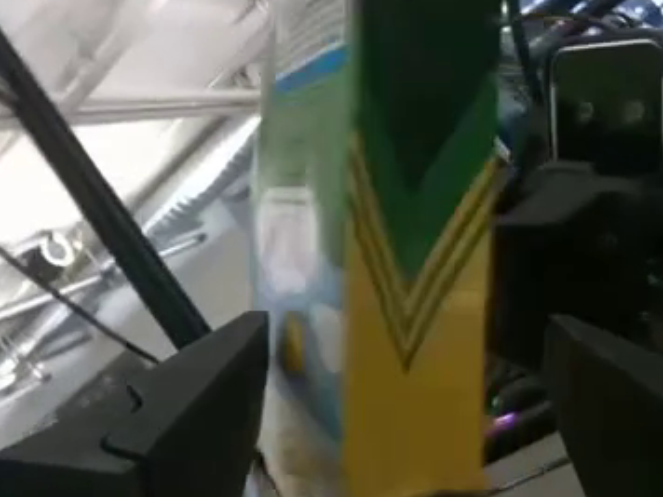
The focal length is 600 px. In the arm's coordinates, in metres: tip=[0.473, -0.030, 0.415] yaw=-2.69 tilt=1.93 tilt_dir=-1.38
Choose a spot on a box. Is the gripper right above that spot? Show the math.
Box: at (395, 248)
Where the gripper would land: (419, 335)
Error right in the image: about 0.004 m
Error up in the image: about -0.016 m, ignoring height (the point only appears above the landing spot because of the viewpoint)
Image right, in the arm's axes = (cos(yaw), sin(yaw)) = (cos(-2.69), sin(-2.69)) = (-0.900, -0.436)
Image up, in the arm's axes = (-sin(yaw), cos(yaw)) = (0.436, -0.900)
Move = error right * image right + error up * image up = 0.004 * (-0.900, -0.436) + (-0.016) * (0.436, -0.900) = (-0.011, 0.013) m
New position = tip + move = (0.473, -0.030) + (-0.011, 0.013) = (0.462, -0.017) m
Length of the move = sqrt((-0.011)^2 + 0.013^2) = 0.017 m
Lined up (within 0.02 m)? 0.017 < 0.02, so yes
